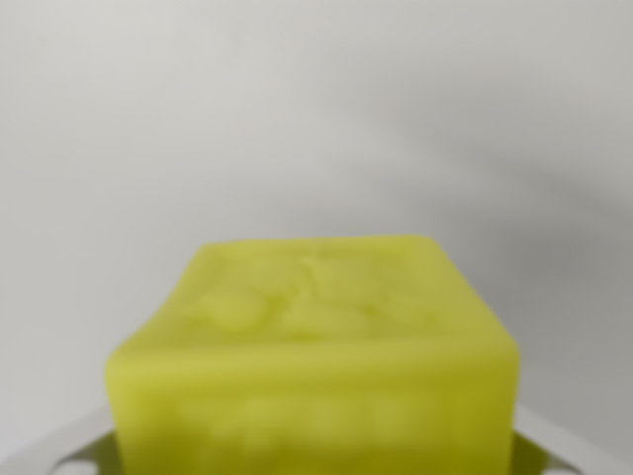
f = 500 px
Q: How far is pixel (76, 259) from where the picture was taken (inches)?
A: 12.4 in
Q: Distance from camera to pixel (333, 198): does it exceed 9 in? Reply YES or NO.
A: YES
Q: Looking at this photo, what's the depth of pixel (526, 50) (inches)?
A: 11.0 in
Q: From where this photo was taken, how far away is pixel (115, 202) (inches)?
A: 12.0 in
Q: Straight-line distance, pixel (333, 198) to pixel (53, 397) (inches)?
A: 9.2 in
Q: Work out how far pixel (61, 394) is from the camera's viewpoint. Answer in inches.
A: 13.4 in
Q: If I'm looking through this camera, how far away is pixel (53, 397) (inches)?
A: 13.4 in
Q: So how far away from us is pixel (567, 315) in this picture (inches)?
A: 12.8 in
